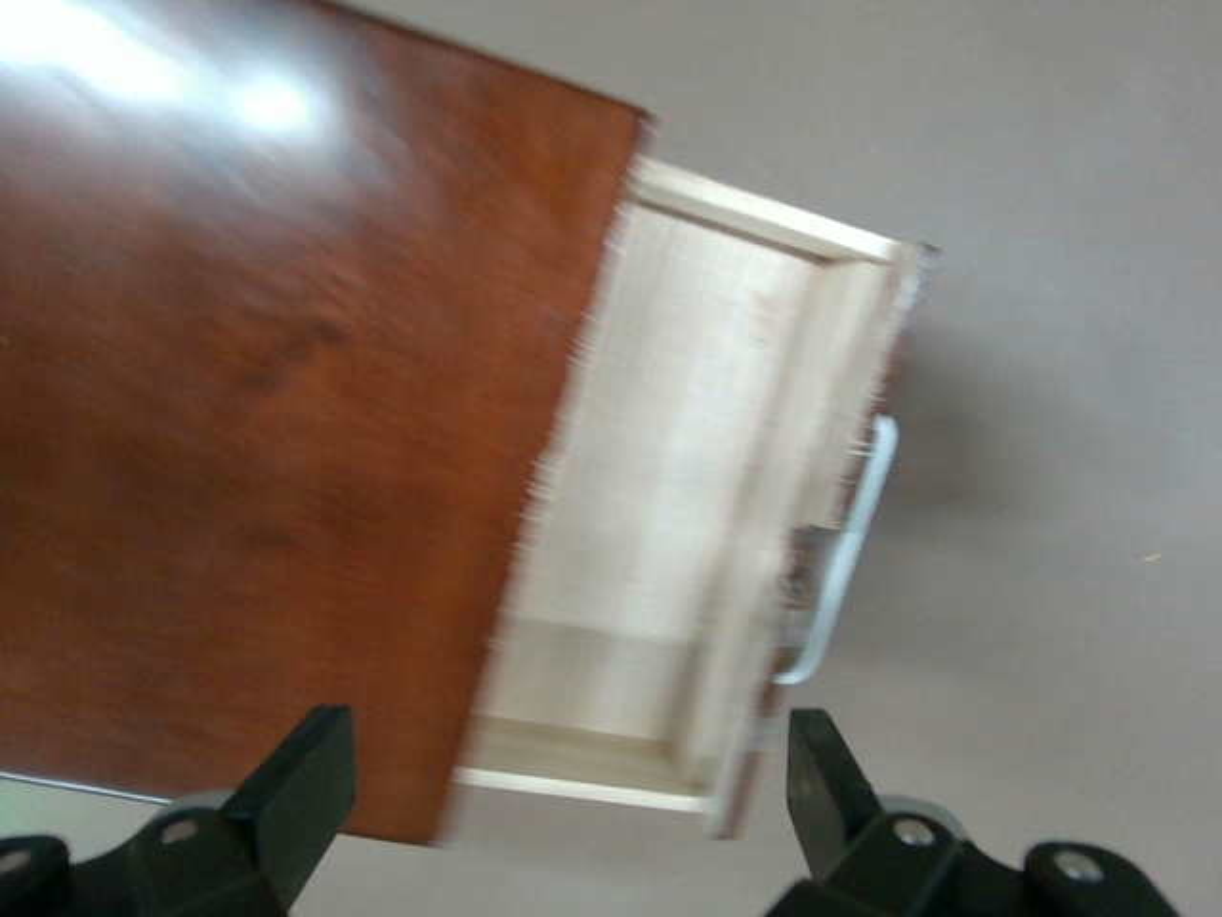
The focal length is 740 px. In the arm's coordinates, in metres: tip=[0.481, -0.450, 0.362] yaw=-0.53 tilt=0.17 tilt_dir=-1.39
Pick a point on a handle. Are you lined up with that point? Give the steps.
Handle: pixel (842, 558)
Spot straight below the gripper: (550, 532)
Error right in the image ≈ 0.146 m
Error up in the image ≈ -0.032 m
Image right, in the arm's axes = (cos(yaw), sin(yaw)) = (cos(-0.53), sin(-0.53)) = (0.863, -0.506)
Image up, in the arm's axes = (-sin(yaw), cos(yaw)) = (0.506, 0.863)
Move = error right × image right + error up × image up = 0.146 × (0.863, -0.506) + (-0.032) × (0.506, 0.863) = (0.110, -0.101) m
Target = tip + move = (0.481, -0.450) + (0.110, -0.101) = (0.591, -0.551) m
Distance to move = √(0.110² + (-0.101)²) = 0.149 m
Lined up (within 0.02 m)? 0.149 ≥ 0.02, so no
